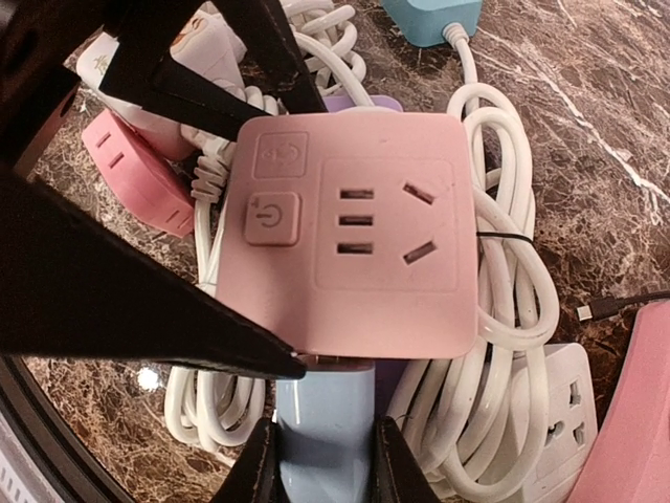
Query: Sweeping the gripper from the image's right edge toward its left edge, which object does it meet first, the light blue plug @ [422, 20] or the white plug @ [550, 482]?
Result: the white plug
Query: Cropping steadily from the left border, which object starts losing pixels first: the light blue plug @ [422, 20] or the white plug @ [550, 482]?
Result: the light blue plug
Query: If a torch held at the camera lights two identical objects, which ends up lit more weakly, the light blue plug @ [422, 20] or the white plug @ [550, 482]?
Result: the light blue plug
